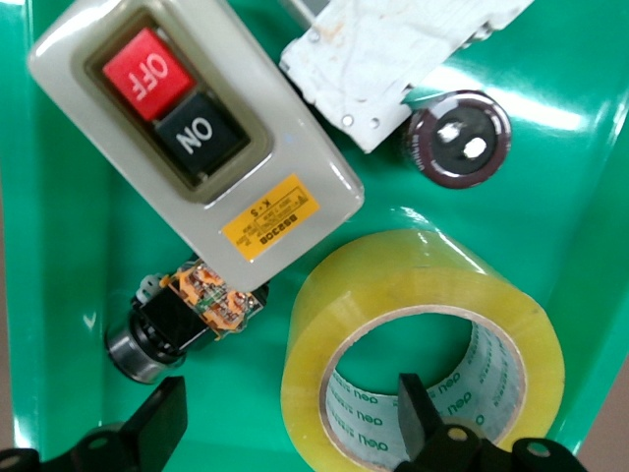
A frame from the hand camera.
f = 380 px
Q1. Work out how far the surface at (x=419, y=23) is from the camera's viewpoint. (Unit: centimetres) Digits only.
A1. 12.0

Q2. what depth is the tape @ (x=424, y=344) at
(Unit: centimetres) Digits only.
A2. 19.6

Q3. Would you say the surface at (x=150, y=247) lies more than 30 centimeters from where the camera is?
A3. no

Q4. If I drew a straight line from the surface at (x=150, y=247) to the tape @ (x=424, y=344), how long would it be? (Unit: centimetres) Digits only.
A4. 14.3

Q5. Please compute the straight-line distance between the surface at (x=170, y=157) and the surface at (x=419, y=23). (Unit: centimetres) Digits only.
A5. 8.8

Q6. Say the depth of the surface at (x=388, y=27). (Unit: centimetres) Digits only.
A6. 12.0

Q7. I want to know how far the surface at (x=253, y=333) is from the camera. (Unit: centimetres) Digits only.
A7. 19.1

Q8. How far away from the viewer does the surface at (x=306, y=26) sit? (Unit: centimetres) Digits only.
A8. 12.8

